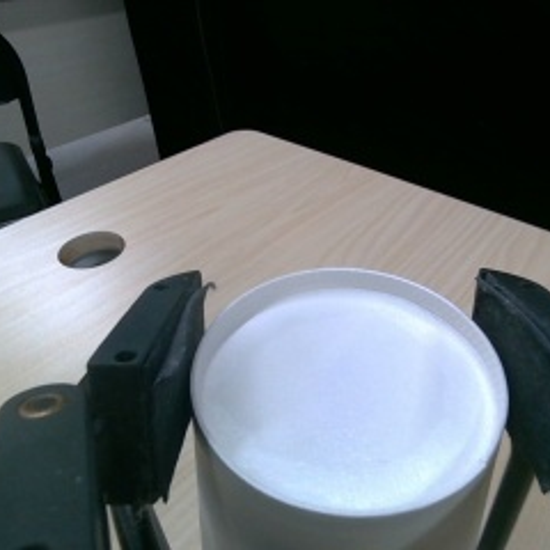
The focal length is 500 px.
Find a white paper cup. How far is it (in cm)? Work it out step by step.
Pixel: (349, 386)
Edges: (195, 409), (505, 409)
Apparent span = 505 - 195 = 310 px
True span ≈ 4.9 cm
Depth = focal length × true span / apparent span = 500 × 4.9 / 310 = 7.9 cm
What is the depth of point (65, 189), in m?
1.383
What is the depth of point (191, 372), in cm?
8.3
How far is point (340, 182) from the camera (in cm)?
46.4
